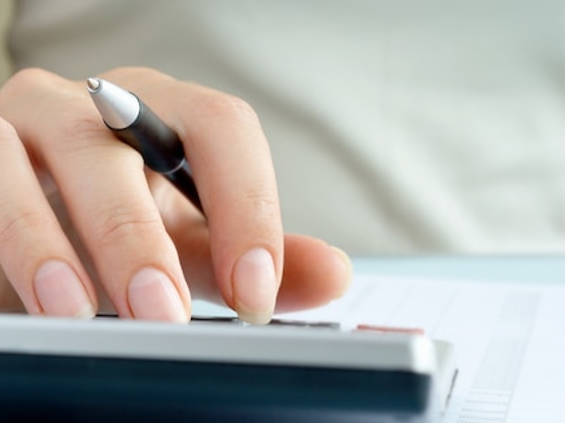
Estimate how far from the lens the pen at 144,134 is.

Approx. 0.378 meters.

